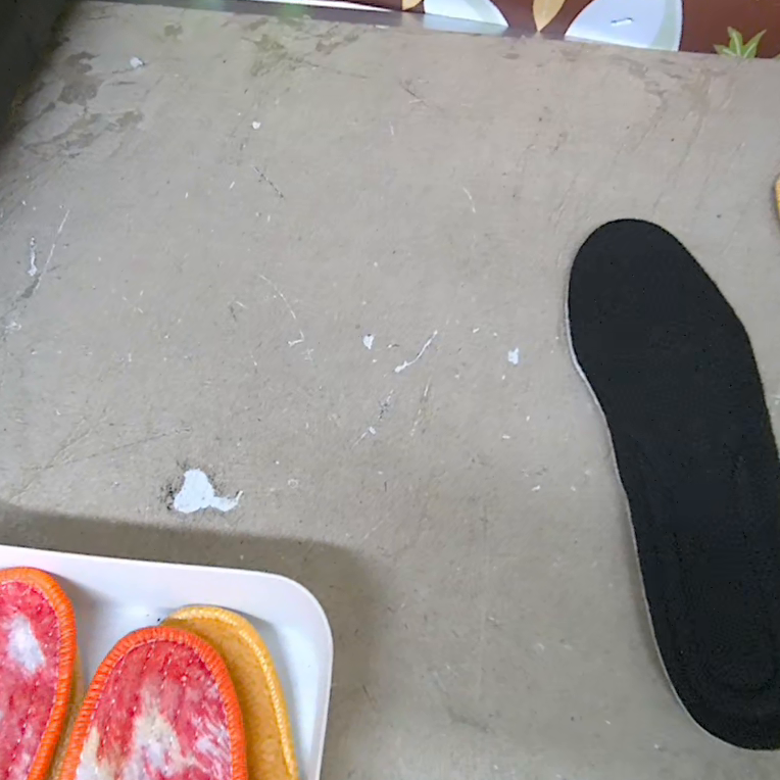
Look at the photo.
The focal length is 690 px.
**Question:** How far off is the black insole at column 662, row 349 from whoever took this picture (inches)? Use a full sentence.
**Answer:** In camera coordinates, the black insole at column 662, row 349 has a depth of 12.7 in.

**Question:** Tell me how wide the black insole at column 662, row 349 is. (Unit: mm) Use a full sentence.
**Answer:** A grasp on the black insole at column 662, row 349 requires a jaw opening of about 67 mm.

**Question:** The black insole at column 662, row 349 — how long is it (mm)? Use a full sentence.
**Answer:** Based on the photo, the length of the black insole at column 662, row 349 is estimated at 238 mm.

